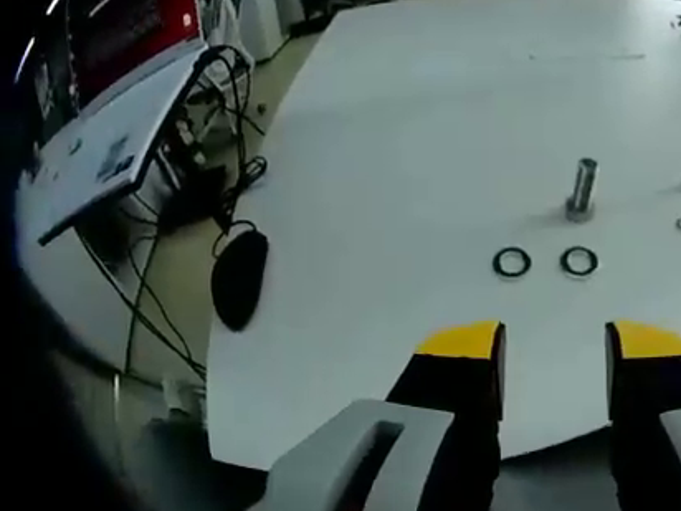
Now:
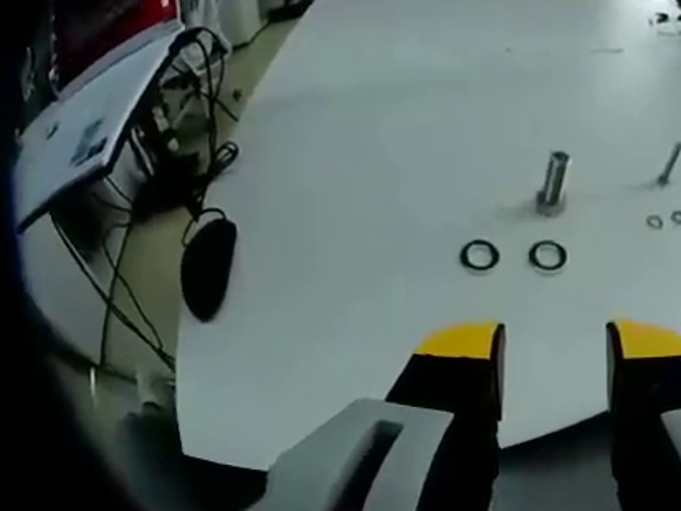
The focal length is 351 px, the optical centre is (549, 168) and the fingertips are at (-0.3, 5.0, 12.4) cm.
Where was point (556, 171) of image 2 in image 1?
[585, 178]
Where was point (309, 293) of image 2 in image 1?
[341, 302]
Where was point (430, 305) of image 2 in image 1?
[462, 311]
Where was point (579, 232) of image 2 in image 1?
[609, 237]
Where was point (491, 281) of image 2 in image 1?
[523, 287]
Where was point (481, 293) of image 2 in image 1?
[514, 299]
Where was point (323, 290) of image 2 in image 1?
[354, 298]
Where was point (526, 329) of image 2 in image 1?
[555, 335]
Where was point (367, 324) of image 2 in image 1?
[399, 331]
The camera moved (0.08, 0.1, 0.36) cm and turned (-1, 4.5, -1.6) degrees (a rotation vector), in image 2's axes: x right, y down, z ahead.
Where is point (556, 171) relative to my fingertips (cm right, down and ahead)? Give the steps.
In image 1: (585, 178)
Lens distortion: small
Without the rotation = (585, 178) rotated by (1, -4.5, 1.6) degrees = (557, 172)
Shift in x = 557 - 556 = 1 px, too small to triangulate
Depth by eye ~ 32.5 cm
Right of the camera = (x - centre x) * depth / focal length = (556 - 549) * 32.5 / 351 = 0.6 cm
Down from the camera = (y - centre y) * depth / focal length = (171 - 168) * 32.5 / 351 = 0.3 cm
From the fingertips = (right, down, depth) - fingertips = (0.6, 0.3, 32.5) - (-0.3, 5.0, 12.4) = (0.9, -4.7, 20.1) cm
Between the fingers? no
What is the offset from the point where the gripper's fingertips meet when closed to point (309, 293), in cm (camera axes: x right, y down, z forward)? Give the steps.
In image 1: (341, 302)
Lens distortion: too large to triangulate
Depth by eye ~ 23.9 cm
Right of the camera ~ -20.8 cm
Down from the camera ~ 10.9 cm
From the fingertips = (right, down, depth) - fingertips = (-20.8, 10.9, 23.9) - (-0.3, 5.0, 12.4) = (-20.5, 5.9, 11.5) cm
Between the fingers? no
